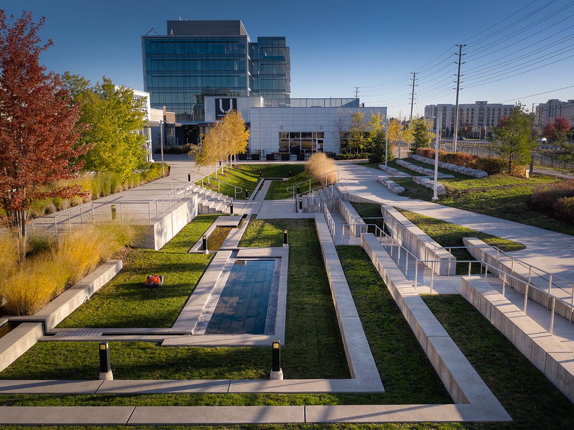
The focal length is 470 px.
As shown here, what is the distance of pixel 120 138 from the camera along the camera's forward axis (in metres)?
24.2

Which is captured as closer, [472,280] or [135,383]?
[135,383]

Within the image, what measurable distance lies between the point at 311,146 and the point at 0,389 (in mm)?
51555

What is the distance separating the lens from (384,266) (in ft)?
41.1

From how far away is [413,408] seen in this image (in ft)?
20.6

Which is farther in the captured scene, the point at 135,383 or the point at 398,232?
the point at 398,232

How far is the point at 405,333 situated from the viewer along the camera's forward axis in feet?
30.1

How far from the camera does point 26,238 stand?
13.2 metres

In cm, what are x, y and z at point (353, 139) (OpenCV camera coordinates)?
(780, -881, 5407)

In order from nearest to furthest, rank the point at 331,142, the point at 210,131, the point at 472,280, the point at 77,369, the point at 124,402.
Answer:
the point at 124,402 < the point at 77,369 < the point at 472,280 < the point at 210,131 < the point at 331,142

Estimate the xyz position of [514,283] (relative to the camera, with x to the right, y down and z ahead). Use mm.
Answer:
(5473, 1644, 11102)

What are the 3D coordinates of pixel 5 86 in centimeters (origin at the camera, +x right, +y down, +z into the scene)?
(-701, -321, 1171)

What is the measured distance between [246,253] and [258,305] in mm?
4626

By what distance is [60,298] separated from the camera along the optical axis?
1101 centimetres

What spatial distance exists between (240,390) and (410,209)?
14.2 m

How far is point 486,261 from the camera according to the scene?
41.4 feet

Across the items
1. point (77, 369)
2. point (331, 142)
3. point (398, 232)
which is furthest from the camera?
point (331, 142)

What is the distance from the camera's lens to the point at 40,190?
703 inches

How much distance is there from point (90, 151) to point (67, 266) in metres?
12.6

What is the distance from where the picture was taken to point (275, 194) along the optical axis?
32391mm

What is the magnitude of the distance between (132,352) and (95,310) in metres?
2.91

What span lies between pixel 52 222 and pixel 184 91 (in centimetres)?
6422

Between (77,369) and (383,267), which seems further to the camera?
(383,267)
